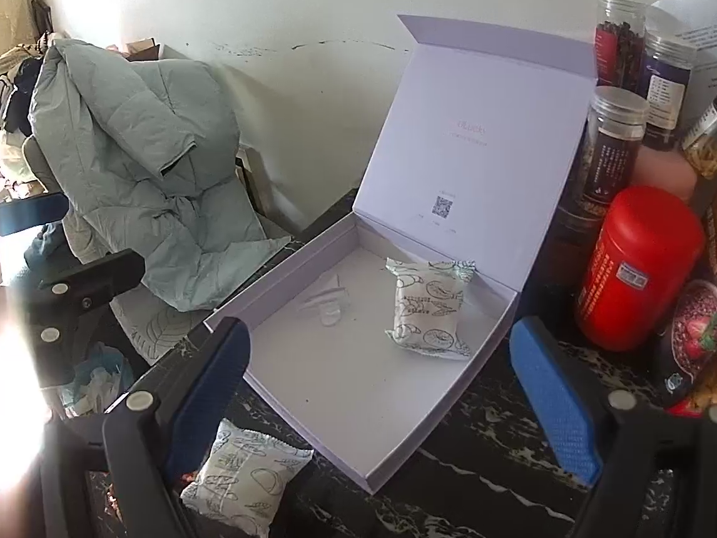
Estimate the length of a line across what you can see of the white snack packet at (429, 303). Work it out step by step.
Actual size ≈ 9.2 cm
Edge pixels: (428, 354), (431, 262)
Size in pixels = sqrt((431 - 428)^2 + (354 - 262)^2) = 92 px
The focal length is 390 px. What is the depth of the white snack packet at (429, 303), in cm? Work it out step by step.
Distance = focal length * actual size / size in pixels = 390 * 9.2 / 92 = 39.0 cm
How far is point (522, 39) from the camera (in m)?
0.33
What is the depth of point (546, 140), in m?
0.35
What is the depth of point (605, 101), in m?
0.29
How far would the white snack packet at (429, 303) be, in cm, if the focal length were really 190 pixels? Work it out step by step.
Distance = focal length * actual size / size in pixels = 190 * 9.2 / 92 = 19.0 cm
